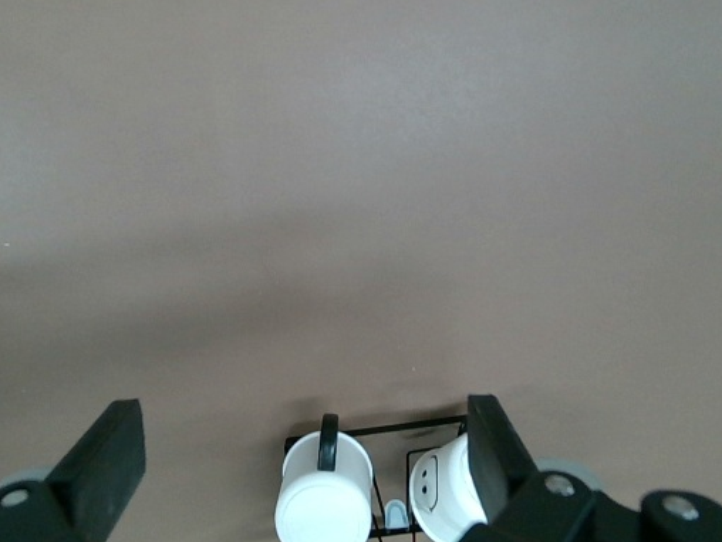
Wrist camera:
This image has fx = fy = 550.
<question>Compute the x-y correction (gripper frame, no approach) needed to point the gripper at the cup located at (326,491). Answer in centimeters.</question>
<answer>0.2 centimeters left / 23.5 centimeters down</answer>
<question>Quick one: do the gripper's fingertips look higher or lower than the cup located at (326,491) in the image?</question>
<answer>higher</answer>
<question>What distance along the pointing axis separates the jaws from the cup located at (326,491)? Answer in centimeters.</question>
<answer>30.6 centimeters</answer>
